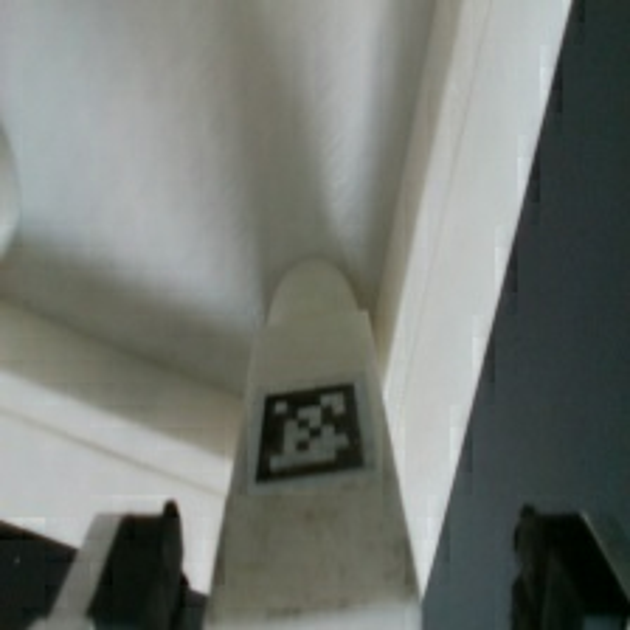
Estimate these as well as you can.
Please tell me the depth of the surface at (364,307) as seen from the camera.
15.1 cm.
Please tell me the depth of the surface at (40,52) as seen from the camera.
13.4 cm.
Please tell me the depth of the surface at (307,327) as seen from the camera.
11.4 cm.
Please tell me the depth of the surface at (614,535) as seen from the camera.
7.6 cm.
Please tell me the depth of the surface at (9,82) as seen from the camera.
13.5 cm.
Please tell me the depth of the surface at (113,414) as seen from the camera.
13.0 cm.
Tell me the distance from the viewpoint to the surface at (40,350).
13.8 cm.
